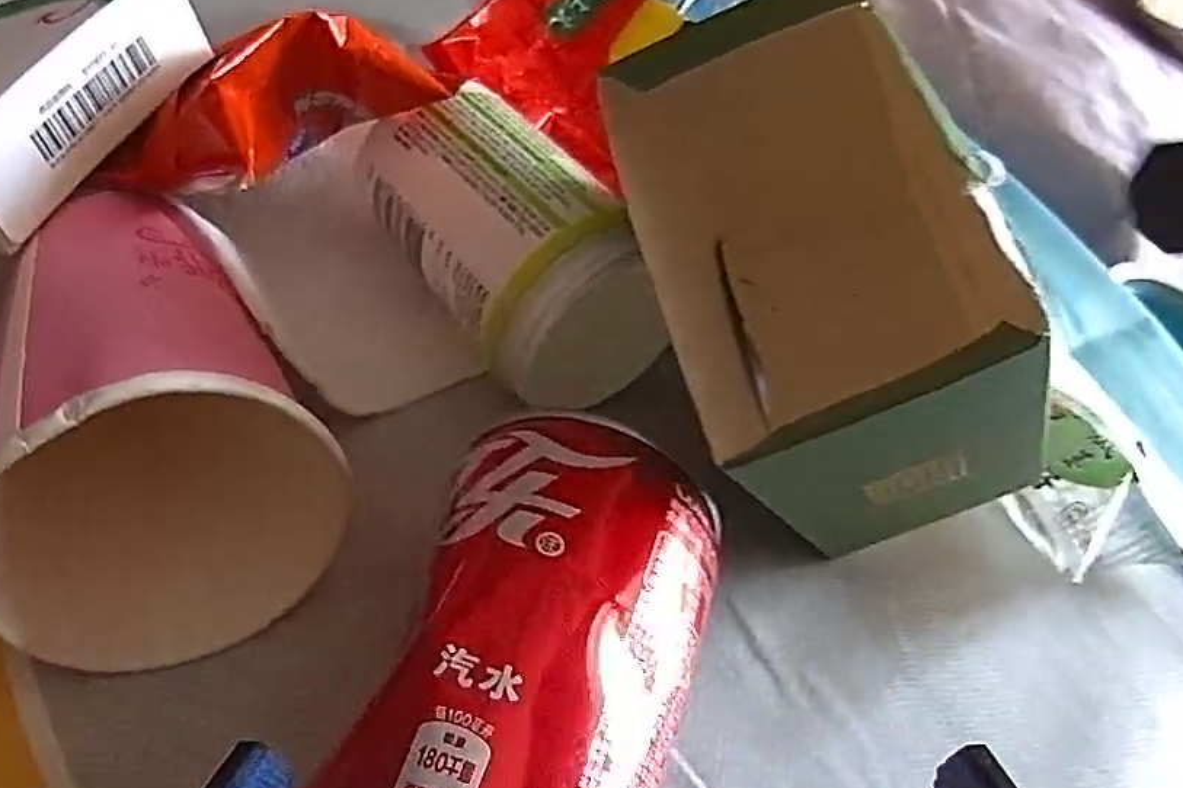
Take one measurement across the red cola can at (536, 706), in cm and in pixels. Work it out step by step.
Physical span ~ 4.5 cm
Edge pixels: (396, 664), (672, 748)
Span in pixels = sqrt((672 - 396)**2 + (748 - 664)**2) = 288 px
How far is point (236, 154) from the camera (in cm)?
16.3
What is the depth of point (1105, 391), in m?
0.311
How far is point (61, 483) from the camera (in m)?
0.151
